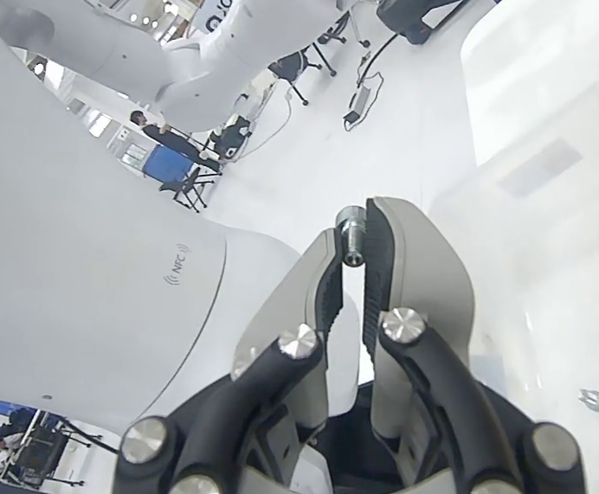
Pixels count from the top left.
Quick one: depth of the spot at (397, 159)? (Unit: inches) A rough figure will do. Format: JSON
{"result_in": 82}
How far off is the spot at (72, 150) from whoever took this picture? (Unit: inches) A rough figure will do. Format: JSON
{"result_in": 13}
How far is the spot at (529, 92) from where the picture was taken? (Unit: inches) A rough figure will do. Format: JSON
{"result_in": 17}
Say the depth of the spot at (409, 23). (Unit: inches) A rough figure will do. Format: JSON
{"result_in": 91}
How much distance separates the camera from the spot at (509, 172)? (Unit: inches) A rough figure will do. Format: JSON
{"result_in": 12}
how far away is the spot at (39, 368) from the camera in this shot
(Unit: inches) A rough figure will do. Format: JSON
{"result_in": 12}
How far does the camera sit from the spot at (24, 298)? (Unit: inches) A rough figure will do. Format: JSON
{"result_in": 12}
